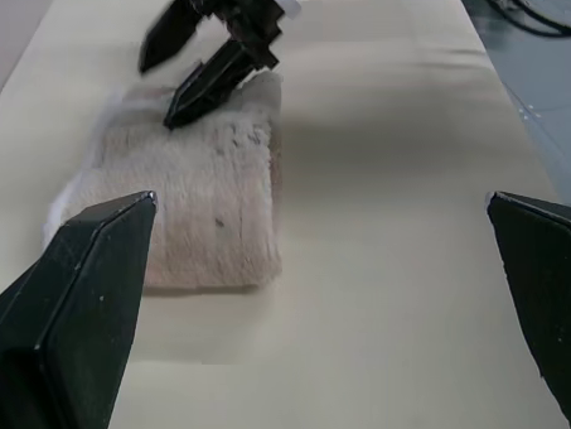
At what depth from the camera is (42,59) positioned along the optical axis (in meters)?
0.384

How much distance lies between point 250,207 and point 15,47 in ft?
0.969

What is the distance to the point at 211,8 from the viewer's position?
27.7cm

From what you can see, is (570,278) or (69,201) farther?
(69,201)

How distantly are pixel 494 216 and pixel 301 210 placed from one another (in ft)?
0.612

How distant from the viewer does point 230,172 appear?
248mm

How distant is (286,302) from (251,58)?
0.145 meters

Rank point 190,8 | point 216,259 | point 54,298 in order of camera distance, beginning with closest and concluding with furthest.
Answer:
point 54,298 → point 216,259 → point 190,8

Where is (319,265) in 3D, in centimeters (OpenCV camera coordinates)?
(1.7, 2.6, 25.9)

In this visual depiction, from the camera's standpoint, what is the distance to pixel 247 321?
24.0 cm

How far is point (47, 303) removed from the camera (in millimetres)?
63

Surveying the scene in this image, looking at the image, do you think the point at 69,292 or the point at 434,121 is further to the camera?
the point at 434,121

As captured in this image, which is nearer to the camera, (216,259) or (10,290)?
(10,290)

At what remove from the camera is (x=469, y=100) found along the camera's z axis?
1.145 ft

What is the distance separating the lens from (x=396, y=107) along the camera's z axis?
1.125ft

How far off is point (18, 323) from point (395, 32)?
0.402 m

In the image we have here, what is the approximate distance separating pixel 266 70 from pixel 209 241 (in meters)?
0.140

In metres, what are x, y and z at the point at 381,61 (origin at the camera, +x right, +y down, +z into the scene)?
(0.074, -0.119, 0.379)

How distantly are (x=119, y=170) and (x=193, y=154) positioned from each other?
0.131 ft

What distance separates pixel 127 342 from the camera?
0.088m

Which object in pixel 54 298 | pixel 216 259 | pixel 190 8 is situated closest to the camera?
pixel 54 298

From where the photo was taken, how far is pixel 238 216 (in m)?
0.234

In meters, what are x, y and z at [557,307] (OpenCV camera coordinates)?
(0.043, 0.015, 0.080)
